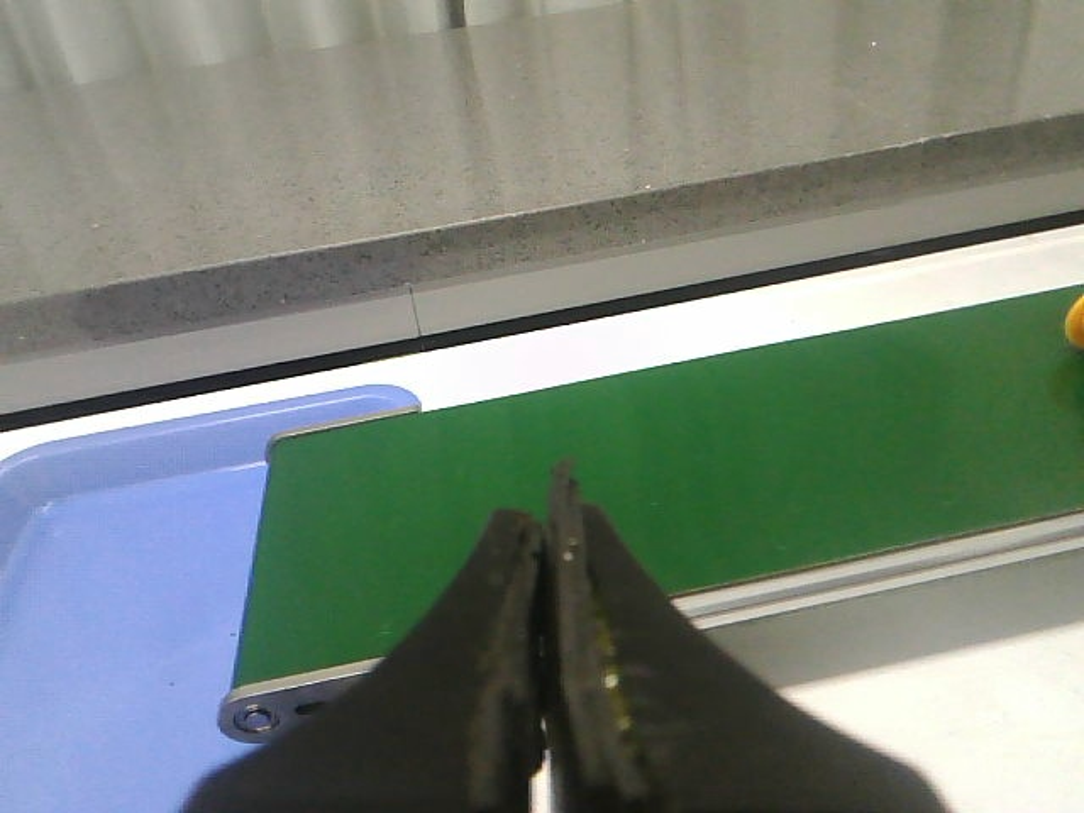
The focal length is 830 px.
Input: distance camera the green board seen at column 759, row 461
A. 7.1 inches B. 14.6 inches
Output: B
